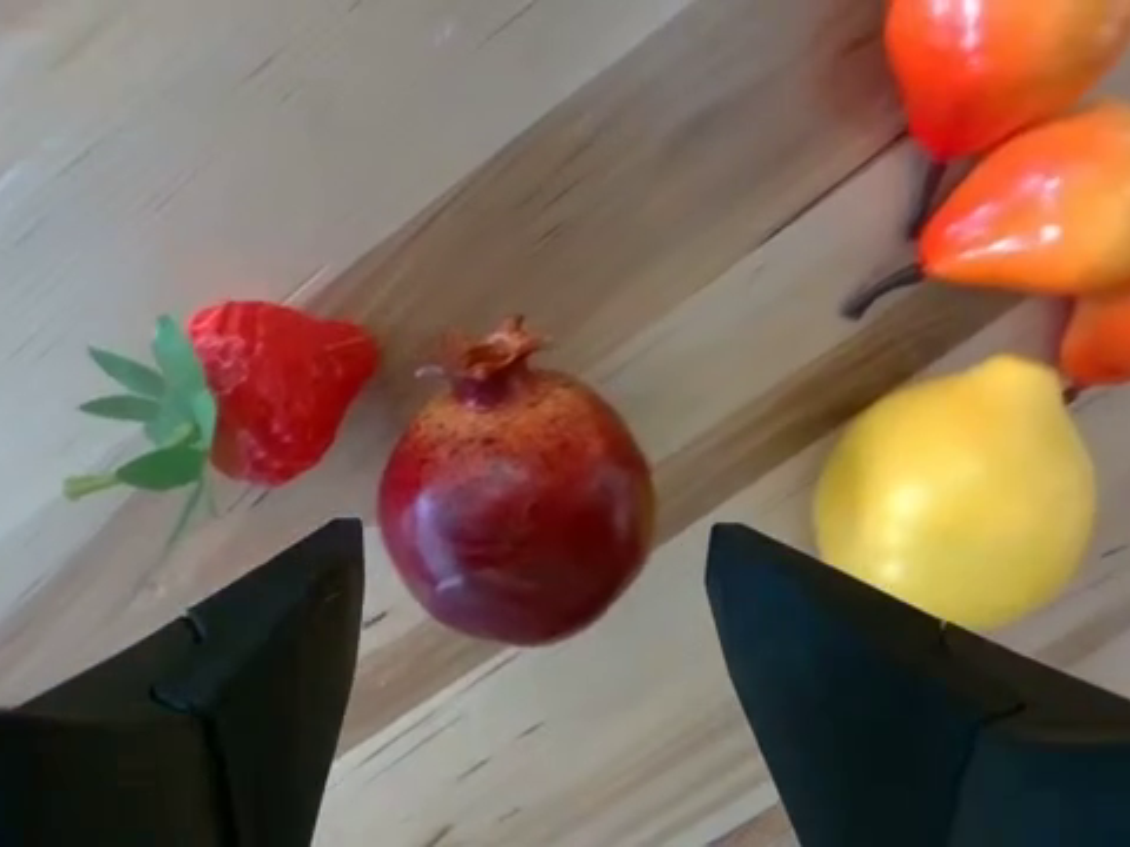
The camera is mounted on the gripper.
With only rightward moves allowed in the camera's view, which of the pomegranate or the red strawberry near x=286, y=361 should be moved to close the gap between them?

the red strawberry

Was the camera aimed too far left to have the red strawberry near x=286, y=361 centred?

no

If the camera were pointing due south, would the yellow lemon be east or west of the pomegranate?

west

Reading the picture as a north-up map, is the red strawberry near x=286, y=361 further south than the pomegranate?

no

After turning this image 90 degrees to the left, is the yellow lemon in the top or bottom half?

top

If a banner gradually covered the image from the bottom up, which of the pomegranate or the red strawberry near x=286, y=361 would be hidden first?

the pomegranate

